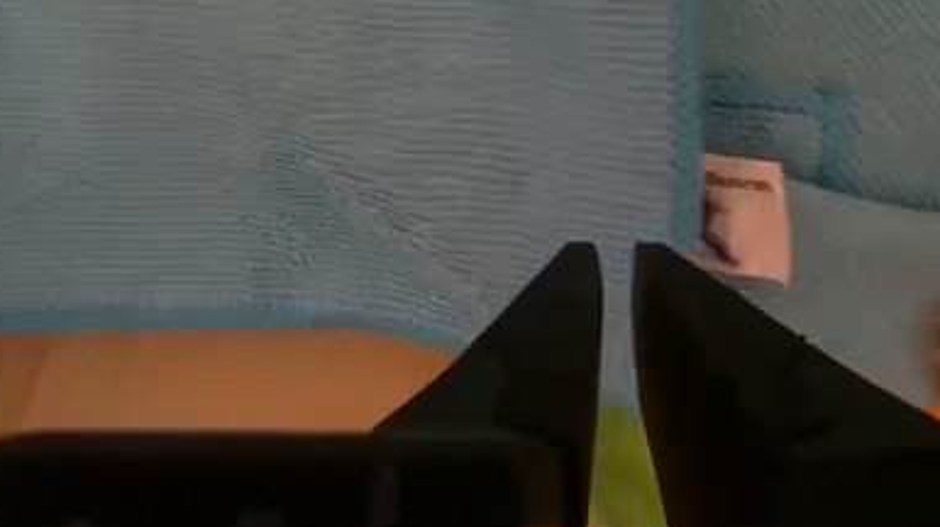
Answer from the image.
How wide is the white label, so I know how far to open the claw? Answer in a sentence.
It's about 1.4 cm across.
how long the white label is? Tell me briefly.
Somewhere around 2.0 cm.
Camera distance of the white label? Answer in a sentence.
The camera is 13.8 cm from the white label.
